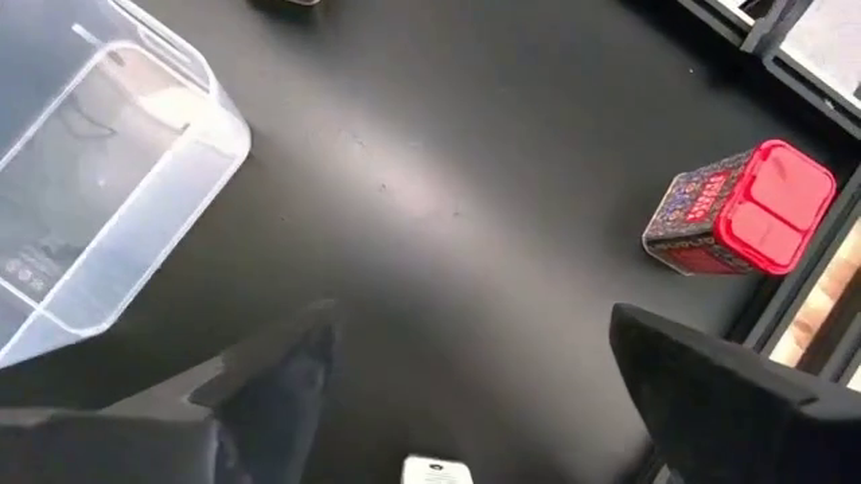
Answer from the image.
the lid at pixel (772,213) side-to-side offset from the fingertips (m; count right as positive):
0.177
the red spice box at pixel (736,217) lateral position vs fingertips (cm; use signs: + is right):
15.7
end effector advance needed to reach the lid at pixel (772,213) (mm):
133
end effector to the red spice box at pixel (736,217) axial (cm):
13.3
